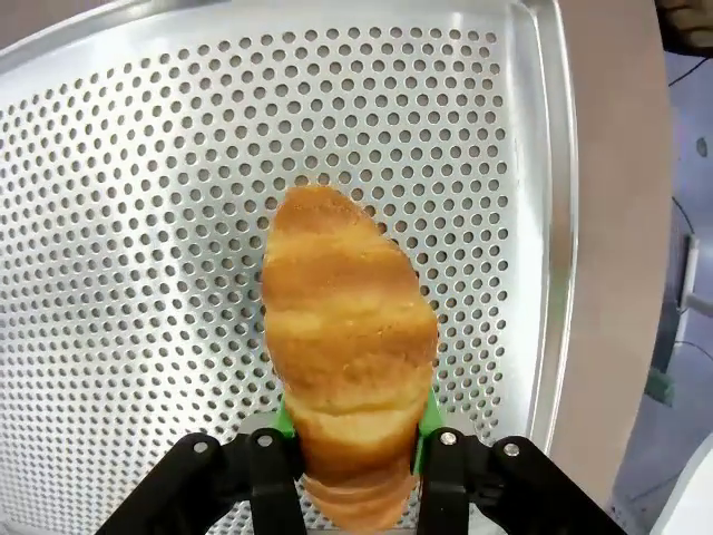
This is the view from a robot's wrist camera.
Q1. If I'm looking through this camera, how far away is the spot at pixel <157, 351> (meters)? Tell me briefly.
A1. Approximately 0.157m.

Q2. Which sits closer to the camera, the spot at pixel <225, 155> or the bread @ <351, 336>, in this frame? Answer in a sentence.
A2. The closer one is the bread @ <351, 336>.

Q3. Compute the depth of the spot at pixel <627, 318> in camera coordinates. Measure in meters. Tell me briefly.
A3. Roughly 0.184m.

